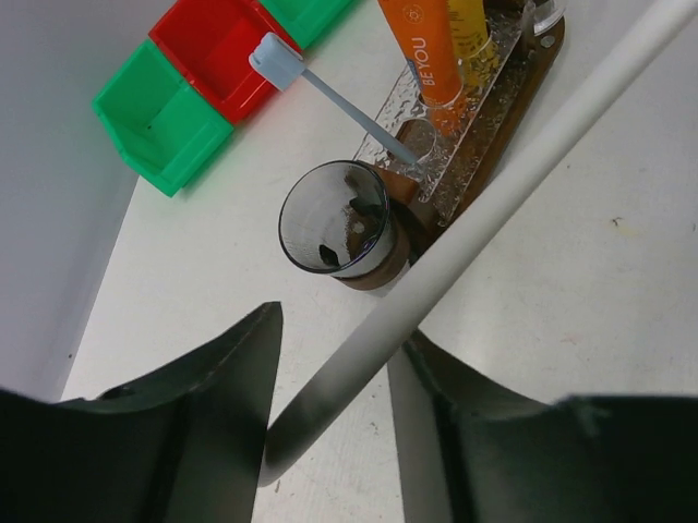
Q1. Are you pointing at the orange toothpaste tube seen at <420, 24> closely enough that the miss is under 1 inch?
A1. no

Q2. if the hand moves 13 inches straight ahead, does it still fall short of the orange toothpaste tube seen at <420, 24>
A2. no

